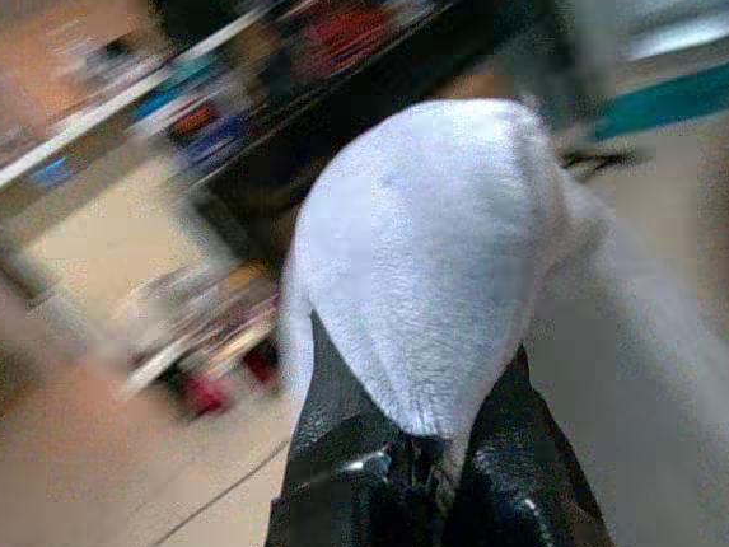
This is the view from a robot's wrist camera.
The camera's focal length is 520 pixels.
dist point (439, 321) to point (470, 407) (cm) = 1.0
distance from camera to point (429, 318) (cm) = 5.9
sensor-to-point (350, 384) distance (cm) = 6.3
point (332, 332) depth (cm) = 6.8
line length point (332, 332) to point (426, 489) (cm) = 2.2
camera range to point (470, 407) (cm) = 5.8
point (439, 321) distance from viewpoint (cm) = 5.8
